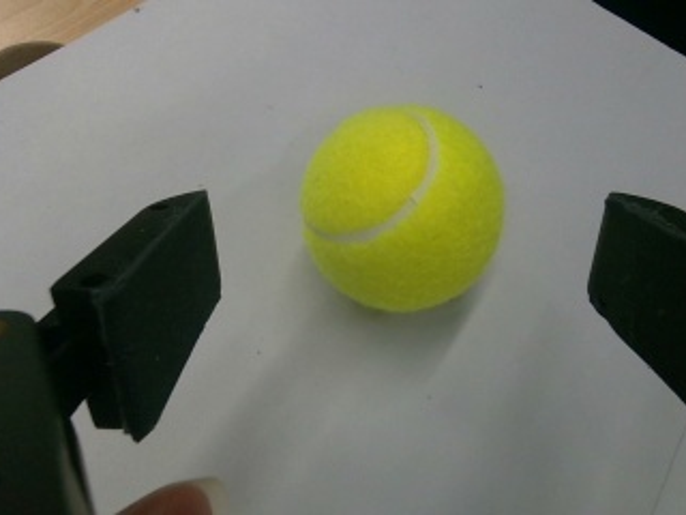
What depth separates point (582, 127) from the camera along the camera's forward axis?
0.744 feet

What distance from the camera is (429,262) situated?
0.129 meters

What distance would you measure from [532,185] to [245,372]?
148mm

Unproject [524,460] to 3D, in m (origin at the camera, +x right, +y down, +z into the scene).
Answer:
(0.062, 0.070, 0.155)

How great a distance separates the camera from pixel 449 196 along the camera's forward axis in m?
0.125

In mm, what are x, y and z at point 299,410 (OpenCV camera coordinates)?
(-14, 51, 157)

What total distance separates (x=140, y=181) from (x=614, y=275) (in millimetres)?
170

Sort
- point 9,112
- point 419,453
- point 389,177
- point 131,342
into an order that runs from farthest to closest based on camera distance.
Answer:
point 9,112
point 419,453
point 389,177
point 131,342

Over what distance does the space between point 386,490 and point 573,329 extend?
0.095m

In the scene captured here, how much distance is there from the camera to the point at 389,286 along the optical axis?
0.134 metres

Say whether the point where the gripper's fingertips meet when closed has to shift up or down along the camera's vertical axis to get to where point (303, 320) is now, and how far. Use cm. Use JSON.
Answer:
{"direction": "down", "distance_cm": 2.7}

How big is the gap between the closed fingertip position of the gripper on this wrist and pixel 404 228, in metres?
0.018

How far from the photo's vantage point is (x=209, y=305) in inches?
3.91

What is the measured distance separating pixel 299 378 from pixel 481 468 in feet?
0.225

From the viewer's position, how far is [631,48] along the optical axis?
25.8cm

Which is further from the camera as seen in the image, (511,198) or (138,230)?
(511,198)

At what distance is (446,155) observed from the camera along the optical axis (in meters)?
0.127

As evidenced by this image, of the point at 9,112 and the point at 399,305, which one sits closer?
the point at 399,305

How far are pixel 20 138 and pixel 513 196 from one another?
20.5 cm

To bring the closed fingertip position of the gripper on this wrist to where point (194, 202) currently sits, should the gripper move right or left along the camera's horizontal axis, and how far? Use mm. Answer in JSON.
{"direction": "left", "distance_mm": 41}

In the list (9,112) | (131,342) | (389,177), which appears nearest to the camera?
(131,342)

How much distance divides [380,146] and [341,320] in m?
0.070

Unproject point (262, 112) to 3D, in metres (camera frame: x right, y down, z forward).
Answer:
(-0.035, -0.065, 0.210)

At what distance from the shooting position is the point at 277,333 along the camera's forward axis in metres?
0.167

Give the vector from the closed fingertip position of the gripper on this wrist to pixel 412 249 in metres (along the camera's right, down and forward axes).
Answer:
(0.007, 0.003, 0.019)

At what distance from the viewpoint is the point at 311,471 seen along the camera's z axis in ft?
0.488

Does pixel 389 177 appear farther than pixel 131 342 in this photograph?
Yes
